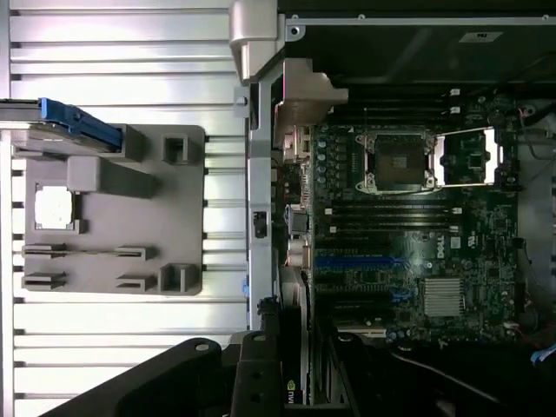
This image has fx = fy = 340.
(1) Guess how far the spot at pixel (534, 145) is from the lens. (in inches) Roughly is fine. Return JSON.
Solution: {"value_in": 16}
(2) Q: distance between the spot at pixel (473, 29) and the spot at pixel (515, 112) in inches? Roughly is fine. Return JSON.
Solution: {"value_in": 7}
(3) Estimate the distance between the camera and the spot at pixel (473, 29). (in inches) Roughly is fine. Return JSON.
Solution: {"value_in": 11}
